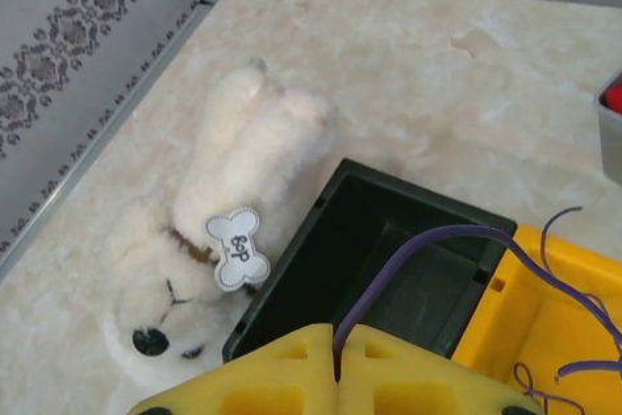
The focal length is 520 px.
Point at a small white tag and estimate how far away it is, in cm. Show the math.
Location: (241, 266)
Opposite edges: (228, 214), (245, 284)
Size in pixels = sqrt((245 - 228)^2 + (284 - 214)^2) = 72 px
Actual size ≈ 4.7 cm
Depth = focal length * actual size / size in pixels = 520 * 4.7 / 72 = 33.9 cm
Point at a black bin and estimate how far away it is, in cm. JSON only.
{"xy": [366, 211], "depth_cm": 35.8}
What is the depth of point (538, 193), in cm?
35.4
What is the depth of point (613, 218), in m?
0.324
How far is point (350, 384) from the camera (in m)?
0.069
